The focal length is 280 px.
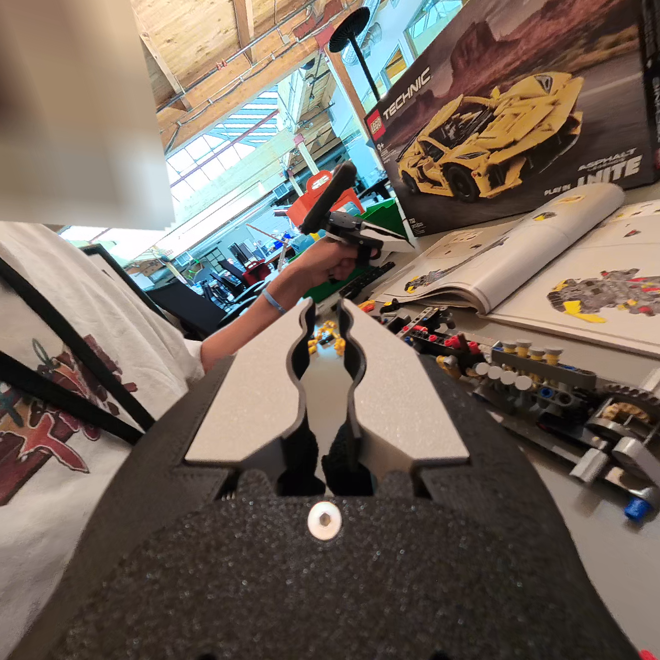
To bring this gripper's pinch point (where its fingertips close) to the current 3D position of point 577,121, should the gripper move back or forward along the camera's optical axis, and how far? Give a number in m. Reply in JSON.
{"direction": "forward", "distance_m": 0.156}

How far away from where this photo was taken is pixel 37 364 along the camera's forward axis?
0.216m

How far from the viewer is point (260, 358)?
3.71 inches

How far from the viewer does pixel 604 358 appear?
0.575 feet

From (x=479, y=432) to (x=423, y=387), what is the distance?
0.060 feet

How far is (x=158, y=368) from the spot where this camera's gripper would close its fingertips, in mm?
291

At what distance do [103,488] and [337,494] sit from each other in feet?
0.608

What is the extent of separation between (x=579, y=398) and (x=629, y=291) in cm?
12.5

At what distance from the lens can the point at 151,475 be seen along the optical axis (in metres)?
0.060

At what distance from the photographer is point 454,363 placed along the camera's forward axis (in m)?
0.205

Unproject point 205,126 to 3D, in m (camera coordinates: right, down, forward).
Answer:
(-2.036, -3.331, 4.536)

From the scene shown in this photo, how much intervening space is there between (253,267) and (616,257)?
3.340 metres

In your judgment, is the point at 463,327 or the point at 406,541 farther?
the point at 463,327

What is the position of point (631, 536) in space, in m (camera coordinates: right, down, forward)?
(0.121, 0.083, 0.111)

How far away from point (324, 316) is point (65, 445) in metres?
0.406

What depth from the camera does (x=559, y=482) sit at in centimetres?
13.7

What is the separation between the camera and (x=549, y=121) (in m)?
0.326

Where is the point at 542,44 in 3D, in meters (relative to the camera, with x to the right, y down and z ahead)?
(0.225, -0.303, 0.293)

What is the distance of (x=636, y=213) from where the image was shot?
0.261 meters

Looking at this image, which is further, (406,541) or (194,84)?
(194,84)

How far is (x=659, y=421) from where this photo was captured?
4.85 inches

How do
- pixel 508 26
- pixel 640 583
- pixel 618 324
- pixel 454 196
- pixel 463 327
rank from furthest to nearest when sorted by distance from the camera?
1. pixel 454 196
2. pixel 508 26
3. pixel 463 327
4. pixel 618 324
5. pixel 640 583

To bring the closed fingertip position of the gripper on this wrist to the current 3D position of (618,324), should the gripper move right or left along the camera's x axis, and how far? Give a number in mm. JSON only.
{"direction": "right", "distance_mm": 192}

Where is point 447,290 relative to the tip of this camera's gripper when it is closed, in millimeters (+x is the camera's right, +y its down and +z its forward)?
(126, -27, 142)

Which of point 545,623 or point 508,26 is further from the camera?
point 508,26

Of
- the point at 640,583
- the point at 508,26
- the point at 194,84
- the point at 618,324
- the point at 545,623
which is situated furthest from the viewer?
the point at 194,84

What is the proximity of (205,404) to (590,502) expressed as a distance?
6.69 inches
